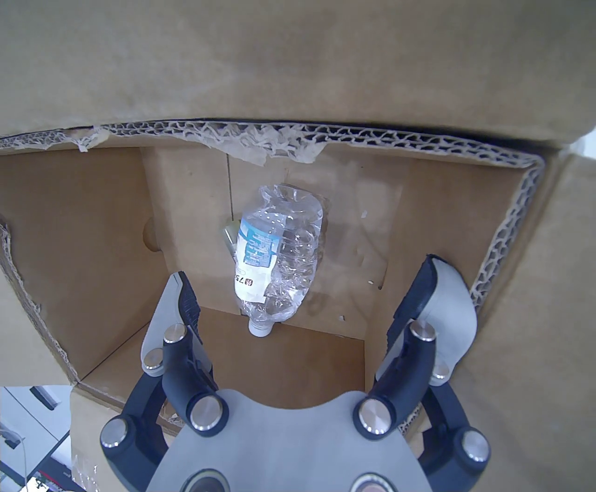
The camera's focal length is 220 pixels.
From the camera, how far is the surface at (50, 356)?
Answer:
The camera is 0.190 meters from the surface at (50, 356).
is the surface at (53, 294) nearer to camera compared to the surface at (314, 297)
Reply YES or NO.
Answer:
YES
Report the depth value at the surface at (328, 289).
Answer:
Approximately 0.263 meters.
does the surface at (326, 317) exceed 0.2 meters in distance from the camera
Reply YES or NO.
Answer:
YES
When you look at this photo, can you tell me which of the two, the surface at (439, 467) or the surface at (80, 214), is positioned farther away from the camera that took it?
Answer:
The surface at (80, 214) is the more distant one.
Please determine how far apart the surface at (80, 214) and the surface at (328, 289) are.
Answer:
0.262 meters
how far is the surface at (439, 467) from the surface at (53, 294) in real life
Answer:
It's about 0.279 meters.
